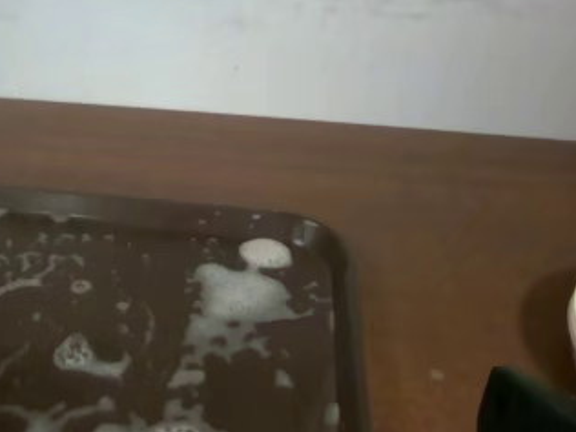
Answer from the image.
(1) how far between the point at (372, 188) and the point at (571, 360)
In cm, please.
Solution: approx. 20.1 cm
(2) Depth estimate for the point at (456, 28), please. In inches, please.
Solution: approx. 22.6 in
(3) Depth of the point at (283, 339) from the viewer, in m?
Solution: approx. 0.346 m
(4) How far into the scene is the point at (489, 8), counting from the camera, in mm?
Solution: approx. 563 mm
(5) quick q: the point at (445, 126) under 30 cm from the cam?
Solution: no
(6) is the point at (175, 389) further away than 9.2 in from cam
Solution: yes
